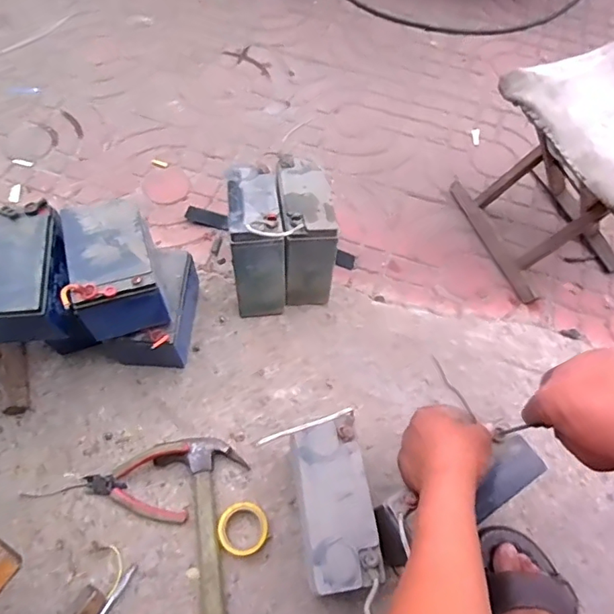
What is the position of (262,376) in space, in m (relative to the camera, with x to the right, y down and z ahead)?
(-0.067, 0.105, 0.765)

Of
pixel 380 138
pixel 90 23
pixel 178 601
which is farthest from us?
pixel 90 23

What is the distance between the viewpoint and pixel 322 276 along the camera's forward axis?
787 mm

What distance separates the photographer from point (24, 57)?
43.80 inches

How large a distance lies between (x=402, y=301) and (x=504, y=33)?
2.528 ft

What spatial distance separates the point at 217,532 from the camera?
2.118 ft

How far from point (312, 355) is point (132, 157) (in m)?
0.561

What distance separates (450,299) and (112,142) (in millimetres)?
730

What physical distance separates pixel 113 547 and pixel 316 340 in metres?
0.393

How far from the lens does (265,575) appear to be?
641mm

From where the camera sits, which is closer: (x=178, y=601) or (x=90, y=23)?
(x=178, y=601)

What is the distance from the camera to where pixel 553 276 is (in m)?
0.920

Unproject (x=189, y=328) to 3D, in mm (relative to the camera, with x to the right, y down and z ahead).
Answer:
(-181, 32, 778)

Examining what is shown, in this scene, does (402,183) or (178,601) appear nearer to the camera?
(178,601)

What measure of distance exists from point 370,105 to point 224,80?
1.057 feet

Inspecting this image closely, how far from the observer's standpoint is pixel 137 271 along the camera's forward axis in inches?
23.76

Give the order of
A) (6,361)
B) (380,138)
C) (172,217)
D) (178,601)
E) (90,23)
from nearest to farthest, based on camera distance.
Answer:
(178,601) < (6,361) < (172,217) < (380,138) < (90,23)

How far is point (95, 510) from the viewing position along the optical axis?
66.6cm

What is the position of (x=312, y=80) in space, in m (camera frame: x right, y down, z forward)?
(0.013, -0.501, 1.121)

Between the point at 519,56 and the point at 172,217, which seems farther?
the point at 519,56

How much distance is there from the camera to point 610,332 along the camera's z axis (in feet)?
2.867

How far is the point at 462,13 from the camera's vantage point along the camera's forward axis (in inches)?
48.33

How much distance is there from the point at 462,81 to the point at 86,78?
82.5 cm
